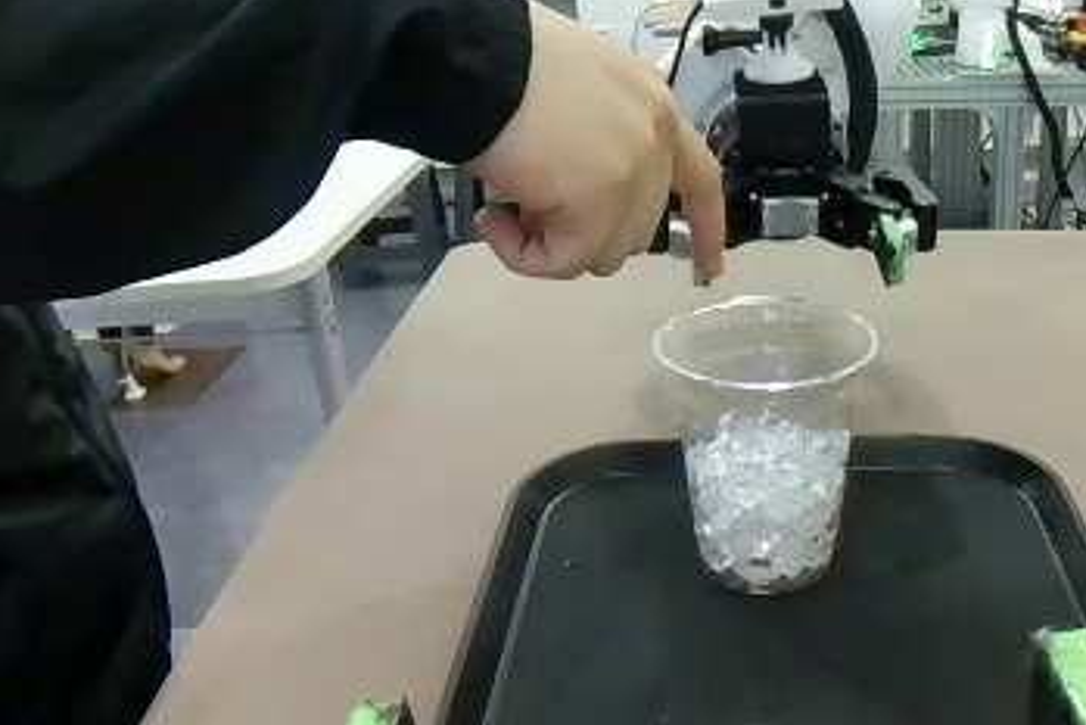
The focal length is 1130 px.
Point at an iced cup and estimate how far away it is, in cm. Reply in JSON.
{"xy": [795, 437], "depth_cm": 42.9}
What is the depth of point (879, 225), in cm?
54.2
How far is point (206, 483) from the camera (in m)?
2.386
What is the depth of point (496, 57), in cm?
34.5
